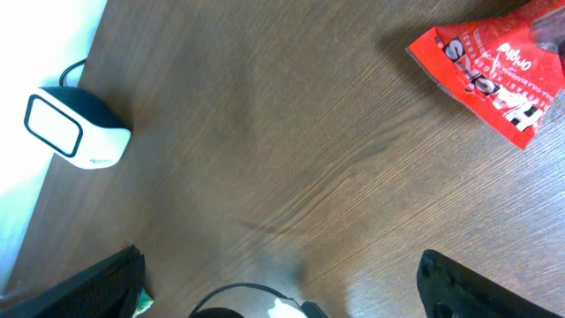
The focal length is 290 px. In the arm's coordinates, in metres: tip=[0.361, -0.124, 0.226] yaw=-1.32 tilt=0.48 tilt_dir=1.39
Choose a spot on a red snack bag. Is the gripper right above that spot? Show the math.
Red snack bag: at (491, 58)
Spot straight below the gripper: (375, 145)
Error right in the image: about 0.082 m
Error up in the image: about 0.080 m
Image right, in the arm's axes = (cos(yaw), sin(yaw)) = (cos(-1.32), sin(-1.32)) = (0.248, -0.969)
Image up, in the arm's axes = (-sin(yaw), cos(yaw)) = (0.969, 0.248)
Move = error right * image right + error up * image up = 0.082 * (0.248, -0.969) + 0.080 * (0.969, 0.248) = (0.098, -0.060) m
Target = tip + move = (0.361, -0.124) + (0.098, -0.060) = (0.459, -0.184) m
Distance to move = sqrt(0.098^2 + (-0.060)^2) = 0.115 m
Lined up (within 0.02 m)? 0.115 >= 0.02, so no
